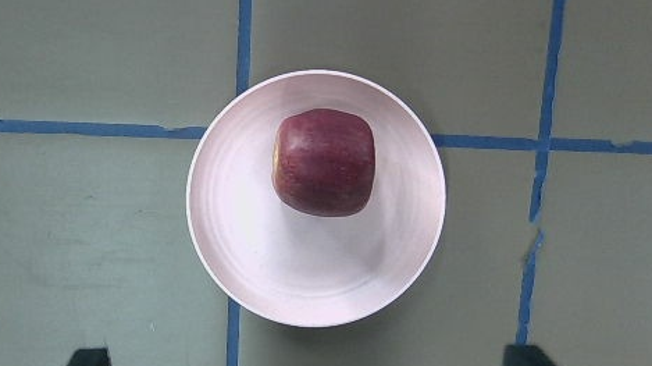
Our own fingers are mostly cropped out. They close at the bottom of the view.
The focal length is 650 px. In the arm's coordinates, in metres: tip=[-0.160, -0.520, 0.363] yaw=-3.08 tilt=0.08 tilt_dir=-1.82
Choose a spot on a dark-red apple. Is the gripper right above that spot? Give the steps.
Dark-red apple: at (324, 163)
Spot straight below the gripper: (272, 195)
Offset right in the picture ≈ 0.033 m
Offset up in the picture ≈ 0.030 m
Picture right, in the arm's axes = (cos(yaw), sin(yaw)) = (cos(-3.08), sin(-3.08)) = (-0.998, -0.062)
Picture up, in the arm's axes = (-sin(yaw), cos(yaw)) = (0.062, -0.998)
Move = offset right × picture right + offset up × picture up = 0.033 × (-0.998, -0.062) + 0.030 × (0.062, -0.998) = (-0.031, -0.032) m
New position = tip + move = (-0.160, -0.520) + (-0.031, -0.032) = (-0.191, -0.552) m
Length of the move = √((-0.031)² + (-0.032)²) = 0.045 m
Lined up (within 0.02 m)? 0.045 ≥ 0.02, so no
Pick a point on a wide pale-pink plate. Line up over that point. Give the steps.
Wide pale-pink plate: at (259, 272)
Spot straight below the gripper: (272, 195)
Offset right in the picture ≈ -0.012 m
Offset up in the picture ≈ -0.061 m
Picture right, in the arm's axes = (cos(yaw), sin(yaw)) = (cos(-3.08), sin(-3.08)) = (-0.998, -0.062)
Picture up, in the arm's axes = (-sin(yaw), cos(yaw)) = (0.062, -0.998)
Move = offset right × picture right + offset up × picture up = -0.012 × (-0.998, -0.062) + (-0.061) × (0.062, -0.998) = (0.008, 0.062) m
New position = tip + move = (-0.160, -0.520) + (0.008, 0.062) = (-0.152, -0.458) m
Length of the move = √(0.008² + 0.062²) = 0.063 m
Lined up before the move (within 0.02 m)? 0.063 ≥ 0.02, so no
